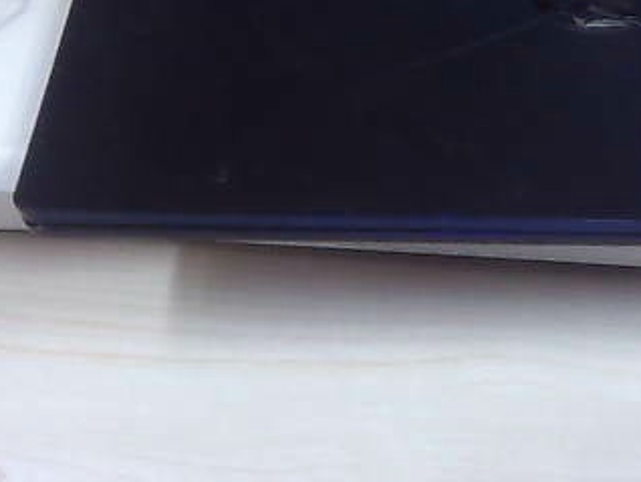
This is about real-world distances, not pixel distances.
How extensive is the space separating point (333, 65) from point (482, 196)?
0.239 feet

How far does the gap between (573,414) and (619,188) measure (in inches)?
3.24

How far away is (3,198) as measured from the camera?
11.81 inches

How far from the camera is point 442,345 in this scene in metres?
0.312

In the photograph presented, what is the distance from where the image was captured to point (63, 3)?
35.3 cm

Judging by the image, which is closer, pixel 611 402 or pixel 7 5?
pixel 611 402

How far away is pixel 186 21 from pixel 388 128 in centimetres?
8.4

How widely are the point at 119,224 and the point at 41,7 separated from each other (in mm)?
160

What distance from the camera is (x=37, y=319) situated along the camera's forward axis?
0.309 m

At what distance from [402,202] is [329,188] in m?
0.019

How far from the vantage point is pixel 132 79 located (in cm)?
27.1

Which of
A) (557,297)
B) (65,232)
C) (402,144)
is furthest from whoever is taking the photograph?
(557,297)

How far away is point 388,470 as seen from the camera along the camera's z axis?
27.4 centimetres

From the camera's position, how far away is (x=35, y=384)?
290mm

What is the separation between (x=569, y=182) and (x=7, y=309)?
0.189 m

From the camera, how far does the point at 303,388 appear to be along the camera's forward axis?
0.967ft

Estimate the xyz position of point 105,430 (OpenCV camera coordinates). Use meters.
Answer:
(-0.064, 0.057, 0.279)

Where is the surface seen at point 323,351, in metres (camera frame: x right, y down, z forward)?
(0.001, 0.037, 0.306)

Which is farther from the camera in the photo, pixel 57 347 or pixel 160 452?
pixel 57 347

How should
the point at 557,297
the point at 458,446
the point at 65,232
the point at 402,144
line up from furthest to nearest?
1. the point at 557,297
2. the point at 458,446
3. the point at 402,144
4. the point at 65,232

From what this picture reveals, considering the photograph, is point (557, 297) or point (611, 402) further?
point (557, 297)

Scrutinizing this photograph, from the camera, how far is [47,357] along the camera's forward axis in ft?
0.977

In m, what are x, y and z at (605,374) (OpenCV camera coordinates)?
(0.095, 0.044, 0.307)
